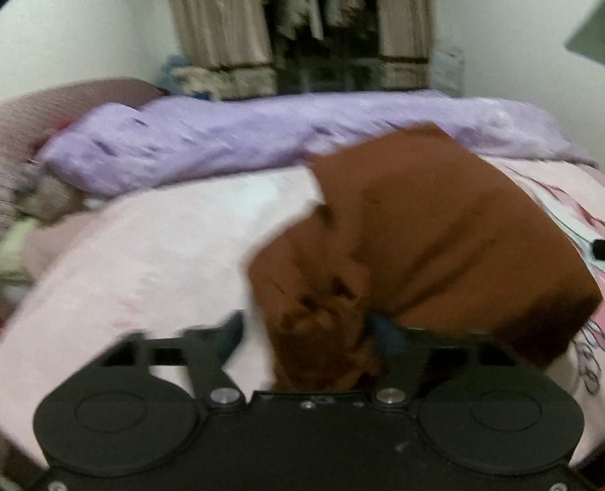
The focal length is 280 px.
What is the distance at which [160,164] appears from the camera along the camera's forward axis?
0.620 m

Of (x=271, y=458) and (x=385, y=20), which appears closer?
(x=271, y=458)

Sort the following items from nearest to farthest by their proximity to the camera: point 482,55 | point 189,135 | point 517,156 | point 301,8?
point 517,156, point 189,135, point 482,55, point 301,8

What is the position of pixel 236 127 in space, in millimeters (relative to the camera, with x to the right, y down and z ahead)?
(-217, -350, 773)

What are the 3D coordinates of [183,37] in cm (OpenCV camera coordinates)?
(-119.8, -197.8, 195.9)

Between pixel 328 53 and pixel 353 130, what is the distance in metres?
2.872

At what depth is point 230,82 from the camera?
6.789 ft

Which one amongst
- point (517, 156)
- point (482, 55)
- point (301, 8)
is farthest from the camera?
point (301, 8)

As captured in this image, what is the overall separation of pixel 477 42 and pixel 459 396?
2.652m

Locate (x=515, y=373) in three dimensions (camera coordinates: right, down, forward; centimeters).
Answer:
(5.6, 3.5, 5.5)

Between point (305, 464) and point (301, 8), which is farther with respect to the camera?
point (301, 8)

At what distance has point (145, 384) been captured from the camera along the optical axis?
0.055 m

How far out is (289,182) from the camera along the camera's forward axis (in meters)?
0.535

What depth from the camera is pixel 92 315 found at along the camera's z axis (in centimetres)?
26.9

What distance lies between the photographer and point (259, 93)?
2188 mm

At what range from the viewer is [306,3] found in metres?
2.190

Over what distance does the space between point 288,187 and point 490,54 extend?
2.212 m

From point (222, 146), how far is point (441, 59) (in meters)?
2.439

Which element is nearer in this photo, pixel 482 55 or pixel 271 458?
pixel 271 458

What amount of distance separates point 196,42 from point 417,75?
6.935ft

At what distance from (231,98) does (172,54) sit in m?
0.826

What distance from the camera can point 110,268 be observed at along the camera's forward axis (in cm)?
35.1

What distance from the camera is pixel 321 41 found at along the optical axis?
262.0cm
